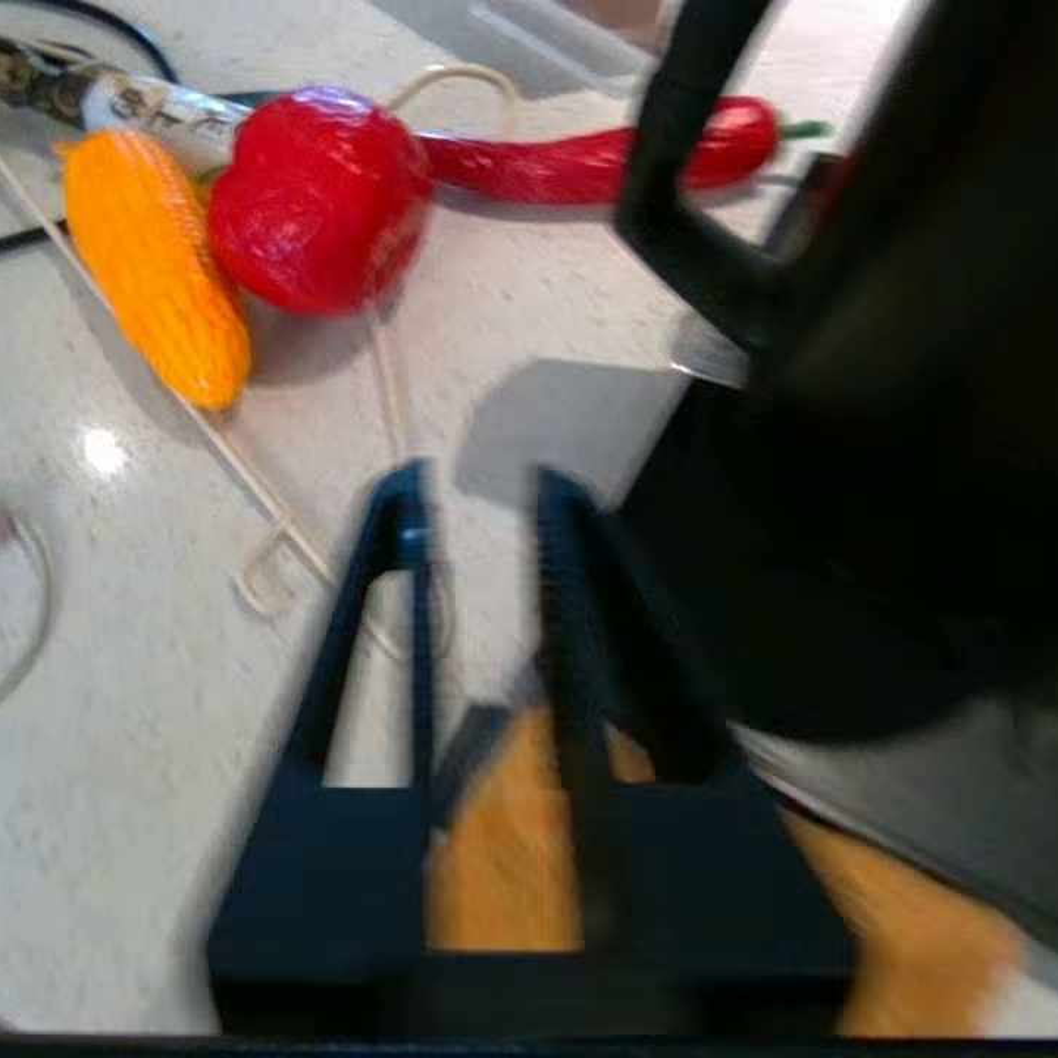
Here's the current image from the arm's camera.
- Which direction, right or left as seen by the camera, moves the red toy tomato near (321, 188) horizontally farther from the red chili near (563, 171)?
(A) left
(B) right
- (A)
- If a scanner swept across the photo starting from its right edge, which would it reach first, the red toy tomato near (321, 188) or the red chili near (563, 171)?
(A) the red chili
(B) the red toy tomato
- (A)
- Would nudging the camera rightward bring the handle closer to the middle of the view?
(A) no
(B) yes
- (B)
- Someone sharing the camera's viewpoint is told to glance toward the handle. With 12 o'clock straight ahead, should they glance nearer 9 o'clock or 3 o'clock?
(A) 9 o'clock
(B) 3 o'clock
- (B)
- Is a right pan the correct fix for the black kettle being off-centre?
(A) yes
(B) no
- (A)
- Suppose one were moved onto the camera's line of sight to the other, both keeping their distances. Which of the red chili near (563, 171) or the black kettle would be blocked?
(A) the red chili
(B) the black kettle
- (A)
